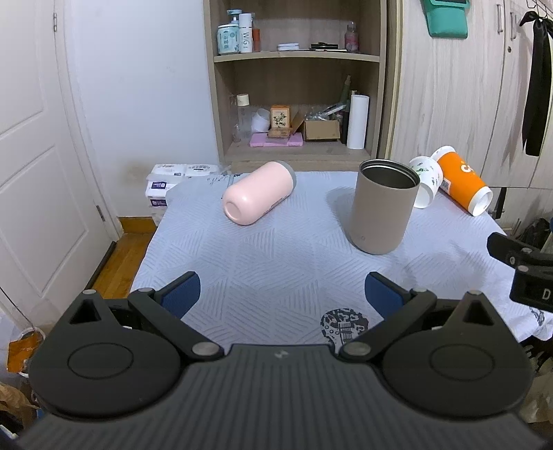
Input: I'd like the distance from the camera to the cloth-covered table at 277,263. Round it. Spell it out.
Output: twelve inches
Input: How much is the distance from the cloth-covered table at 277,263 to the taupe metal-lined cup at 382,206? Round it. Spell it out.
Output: six inches
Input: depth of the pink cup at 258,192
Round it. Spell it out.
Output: fourteen inches
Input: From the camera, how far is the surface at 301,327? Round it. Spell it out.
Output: nine inches
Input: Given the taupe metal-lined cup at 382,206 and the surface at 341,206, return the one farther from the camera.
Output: the surface at 341,206
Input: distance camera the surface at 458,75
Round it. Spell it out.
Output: twenty inches
